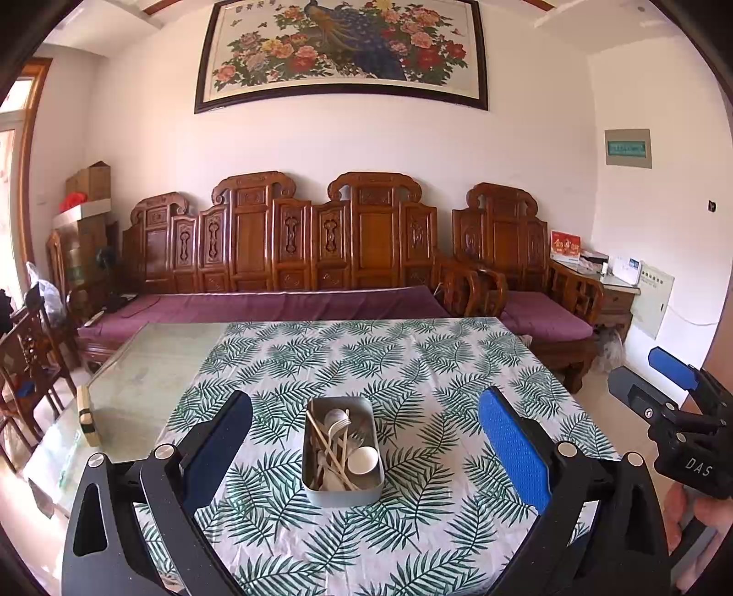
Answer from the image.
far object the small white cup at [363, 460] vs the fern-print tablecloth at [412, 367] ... The fern-print tablecloth.
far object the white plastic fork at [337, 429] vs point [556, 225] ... Point [556, 225].
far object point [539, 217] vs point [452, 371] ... Point [539, 217].
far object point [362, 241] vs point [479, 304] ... Point [362, 241].
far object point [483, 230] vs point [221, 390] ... Point [483, 230].
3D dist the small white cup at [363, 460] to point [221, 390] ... 0.383 metres.
